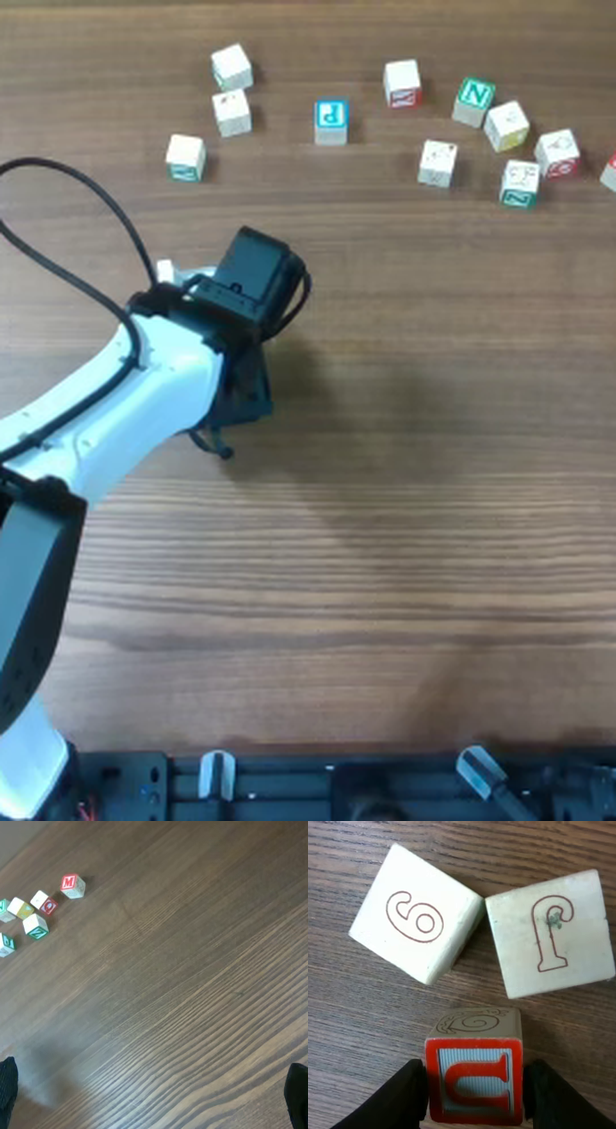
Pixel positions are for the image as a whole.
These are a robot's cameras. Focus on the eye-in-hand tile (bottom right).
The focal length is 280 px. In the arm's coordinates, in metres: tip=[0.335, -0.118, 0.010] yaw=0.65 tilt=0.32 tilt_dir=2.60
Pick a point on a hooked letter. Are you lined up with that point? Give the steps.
Hooked letter: pixel (548, 932)
Spot straight below the gripper: (476, 1073)
Offset right in the image ≈ 0.021 m
Offset up in the image ≈ 0.048 m
Image right, in the arm's axes = (cos(yaw), sin(yaw)) = (cos(0.65), sin(0.65)) = (0.796, 0.605)
Image up, in the arm's axes = (-sin(yaw), cos(yaw)) = (-0.605, 0.796)
Move = offset right × image right + offset up × image up = 0.021 × (0.796, 0.605) + 0.048 × (-0.605, 0.796) = (-0.012, 0.051) m
Target = tip + move = (0.335, -0.118) + (-0.012, 0.051) = (0.323, -0.067) m
Distance to move = √((-0.012)² + 0.051²) = 0.052 m
Lined up (within 0.02 m)? 0.052 ≥ 0.02, so no
